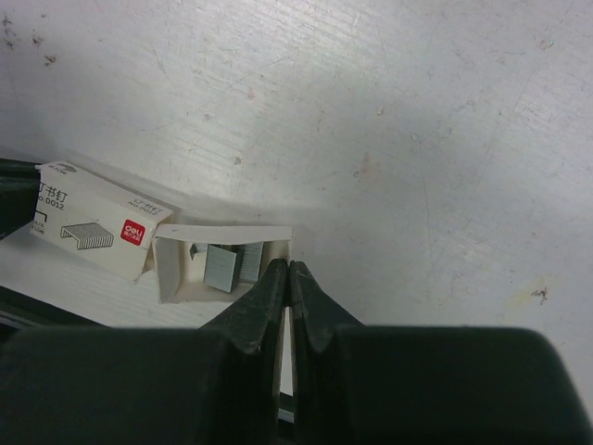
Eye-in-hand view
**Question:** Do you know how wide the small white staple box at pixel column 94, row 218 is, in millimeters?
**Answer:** 32 mm.

